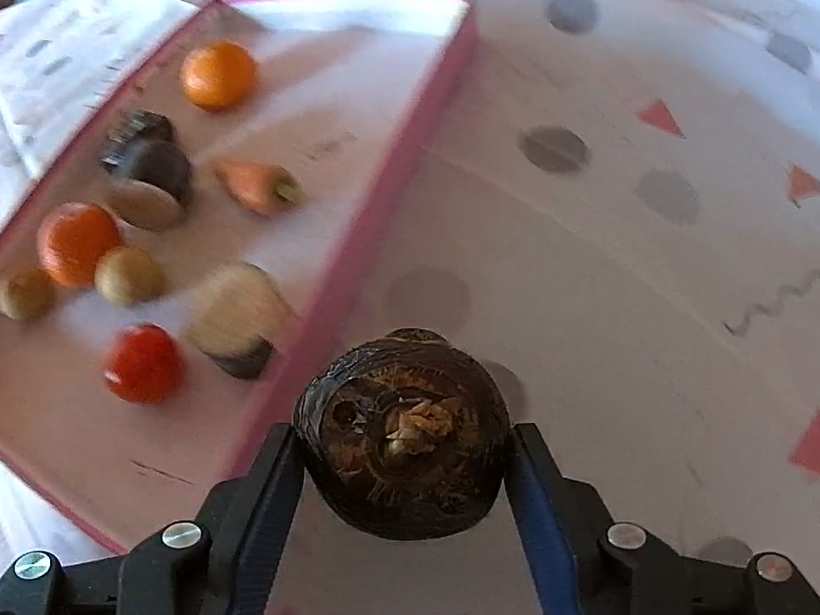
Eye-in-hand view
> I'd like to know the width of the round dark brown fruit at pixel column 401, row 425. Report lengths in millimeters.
Around 45 millimeters across.
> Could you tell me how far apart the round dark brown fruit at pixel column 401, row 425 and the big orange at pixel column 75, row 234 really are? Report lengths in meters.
Looks like 0.171 meters.
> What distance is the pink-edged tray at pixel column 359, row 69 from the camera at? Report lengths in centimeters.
It's about 26.6 centimeters away.
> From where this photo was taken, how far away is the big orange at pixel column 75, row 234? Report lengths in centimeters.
Roughly 19.1 centimeters.
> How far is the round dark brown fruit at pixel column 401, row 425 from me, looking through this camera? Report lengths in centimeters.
Looks like 10.5 centimeters.
